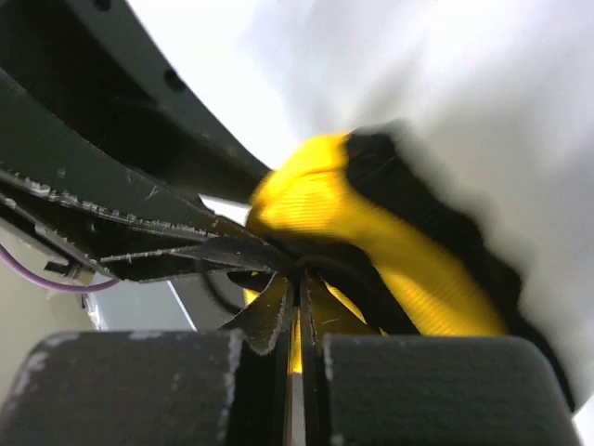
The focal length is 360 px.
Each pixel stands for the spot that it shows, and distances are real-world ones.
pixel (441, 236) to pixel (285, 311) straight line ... 7.2 cm
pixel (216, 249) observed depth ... 14.3 cm
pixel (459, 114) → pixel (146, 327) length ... 49.4 cm
